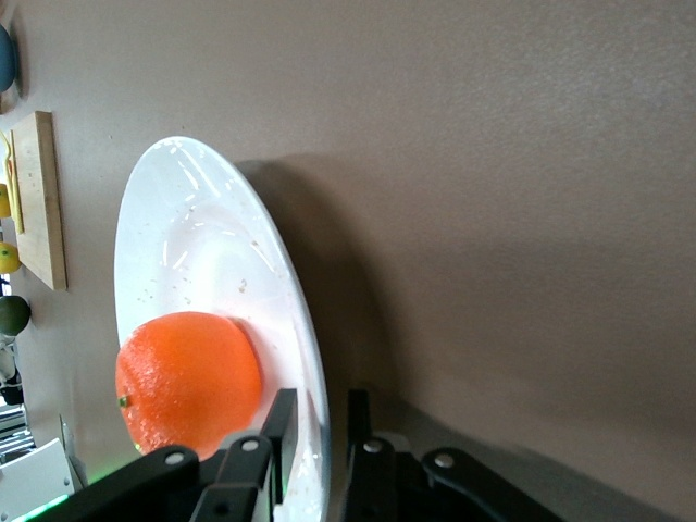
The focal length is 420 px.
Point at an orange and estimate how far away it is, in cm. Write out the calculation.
Pixel: (187, 367)
Edges: (116, 386), (261, 386)
Span in pixels = 261 - 116 = 145 px
Real span ~ 6.7 cm
Distance from the camera = focal length * real span / span in pixels = 420 * 6.7 / 145 = 19.4 cm
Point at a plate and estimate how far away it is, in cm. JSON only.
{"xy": [199, 244], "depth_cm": 24.0}
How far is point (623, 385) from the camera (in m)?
0.106
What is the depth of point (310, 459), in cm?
16.2
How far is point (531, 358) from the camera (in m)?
0.123
